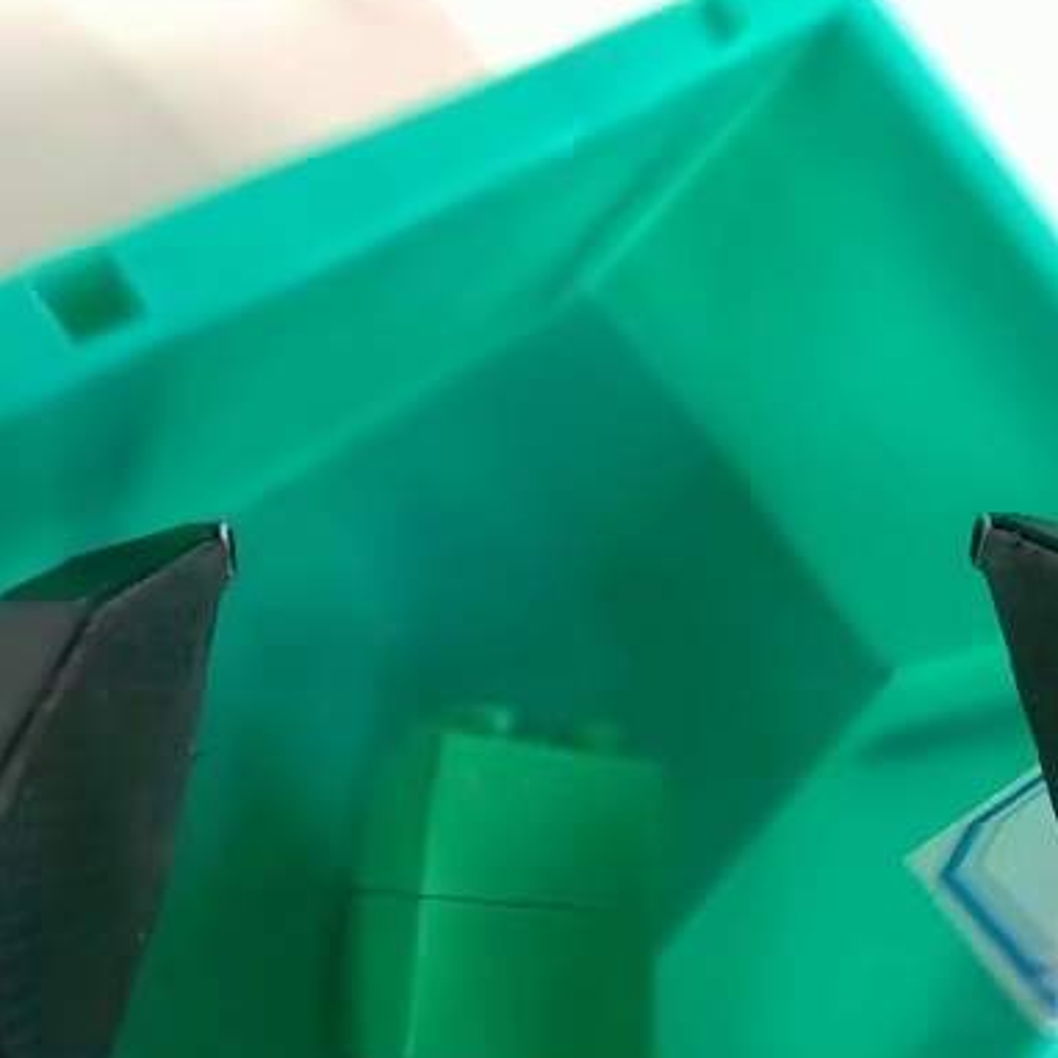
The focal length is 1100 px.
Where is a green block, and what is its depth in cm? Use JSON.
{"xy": [466, 992], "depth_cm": 14.0}
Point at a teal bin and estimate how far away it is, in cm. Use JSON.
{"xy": [607, 391], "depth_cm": 21.7}
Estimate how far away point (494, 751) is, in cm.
15.3
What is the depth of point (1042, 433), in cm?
17.7
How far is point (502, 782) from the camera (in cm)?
15.2
